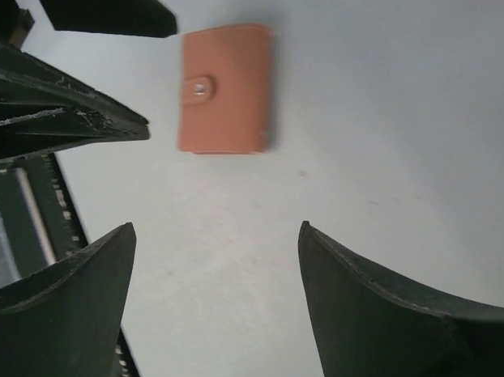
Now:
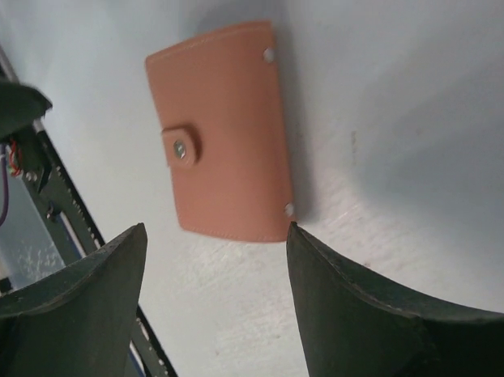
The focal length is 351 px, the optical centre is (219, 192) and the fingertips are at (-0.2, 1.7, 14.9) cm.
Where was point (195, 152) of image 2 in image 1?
[212, 92]
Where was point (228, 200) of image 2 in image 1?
[227, 123]
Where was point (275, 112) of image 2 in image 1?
[266, 76]
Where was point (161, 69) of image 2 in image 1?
[194, 42]
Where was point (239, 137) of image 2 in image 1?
[244, 85]
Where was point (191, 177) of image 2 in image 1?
[202, 108]
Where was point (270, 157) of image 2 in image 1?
[260, 99]
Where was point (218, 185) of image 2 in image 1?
[222, 114]
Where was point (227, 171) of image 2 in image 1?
[231, 104]
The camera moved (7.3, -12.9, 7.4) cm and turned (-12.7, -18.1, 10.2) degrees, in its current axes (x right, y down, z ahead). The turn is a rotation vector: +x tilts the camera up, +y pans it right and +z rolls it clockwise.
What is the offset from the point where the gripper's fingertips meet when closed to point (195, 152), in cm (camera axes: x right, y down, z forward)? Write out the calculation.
Same point in image 1: (212, 92)
Lens distortion: small
With the camera's turn undone = (212, 92) rotated by (12.7, 18.1, -10.2) degrees = (303, -13)
Parallax in y = -13 - 152 = -165 px
Pixels from centre = -13 - 192 = -205 px
Depth = (focal length * move down - pixels from centre * move ahead) / parallax = (351 * (-12.9) - (-205) * 7.4) / (-165) = (-4527.9 - (-1517)) / (-165) = -3010.9 / (-165) = 18.2 cm
Right of the camera = (x - centre x) * depth / focal length = (195 - 219) * 18.2 / 351 = -1.2 cm
Down from the camera = (y - centre y) * depth / focal length = (152 - 192) * 18.2 / 351 = -2.1 cm
From the fingertips = (right, down, depth) - fingertips = (-1.2, -2.1, 18.2) - (-0.2, 1.7, 14.9) = (-1.0, -3.8, 3.3) cm
Would closing now pinch that exact spot? no
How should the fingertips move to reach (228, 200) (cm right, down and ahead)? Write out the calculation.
Same point in image 1: (227, 123)
Lens distortion: small
With the camera's turn undone = (227, 123) rotated by (12.7, 18.1, -10.2) degrees = (325, 19)
Parallax in y = 19 - 200 = -181 px
Pixels from centre = 19 - 192 = -173 px
Depth = (focal length * move down - pixels from centre * move ahead) / parallax = (351 * (-12.9) - (-173) * 7.4) / (-181) = (-4527.9 - (-1280.2)) / (-181) = -3247.7 / (-181) = 17.9 cm
Right of the camera = (x - centre x) * depth / focal length = (228 - 219) * 17.9 / 351 = 0.5 cm
Down from the camera = (y - centre y) * depth / focal length = (200 - 192) * 17.9 / 351 = 0.4 cm
From the fingertips = (right, down, depth) - fingertips = (0.5, 0.4, 17.9) - (-0.2, 1.7, 14.9) = (0.7, -1.3, 3.0) cm
Would closing now pinch that exact spot? no
